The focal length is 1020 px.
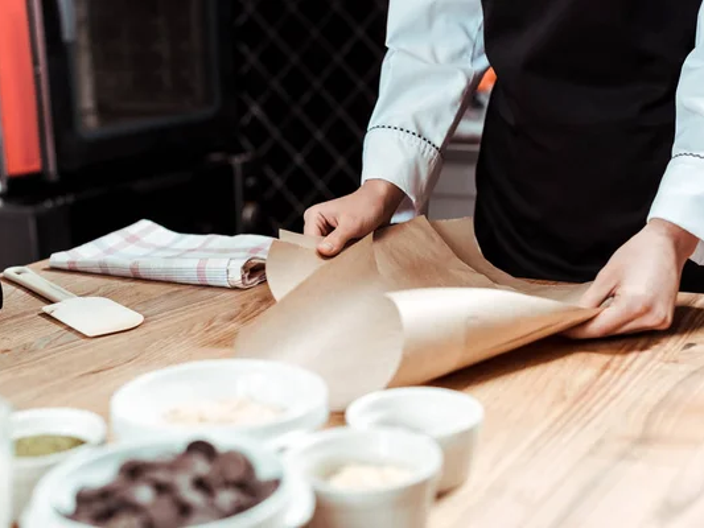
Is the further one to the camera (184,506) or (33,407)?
(33,407)

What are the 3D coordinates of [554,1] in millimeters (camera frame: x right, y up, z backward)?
(280, 364, -1420)

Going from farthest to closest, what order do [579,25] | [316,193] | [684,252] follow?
1. [316,193]
2. [579,25]
3. [684,252]

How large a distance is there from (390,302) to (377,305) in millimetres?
55

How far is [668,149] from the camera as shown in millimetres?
1408

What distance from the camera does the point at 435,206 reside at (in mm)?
2358

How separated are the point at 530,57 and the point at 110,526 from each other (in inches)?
41.6

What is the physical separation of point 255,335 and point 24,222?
40.9 inches

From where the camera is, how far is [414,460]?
0.68 m

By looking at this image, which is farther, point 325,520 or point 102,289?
point 102,289

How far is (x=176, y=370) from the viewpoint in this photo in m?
0.80

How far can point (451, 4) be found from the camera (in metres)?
1.52

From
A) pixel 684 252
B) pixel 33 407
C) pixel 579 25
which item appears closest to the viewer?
pixel 33 407

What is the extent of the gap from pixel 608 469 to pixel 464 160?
5.20ft

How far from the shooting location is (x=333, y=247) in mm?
1249

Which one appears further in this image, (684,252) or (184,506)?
(684,252)

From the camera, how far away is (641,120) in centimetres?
140

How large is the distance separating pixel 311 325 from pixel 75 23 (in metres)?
1.24

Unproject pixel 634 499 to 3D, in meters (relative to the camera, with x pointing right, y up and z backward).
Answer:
(0.20, -0.17, -0.74)

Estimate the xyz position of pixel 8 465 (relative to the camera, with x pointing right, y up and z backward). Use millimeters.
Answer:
(-204, -119, -607)

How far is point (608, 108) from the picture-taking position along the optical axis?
1.42 meters

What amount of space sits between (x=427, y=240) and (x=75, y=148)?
3.37 ft

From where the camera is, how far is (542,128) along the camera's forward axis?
1482mm
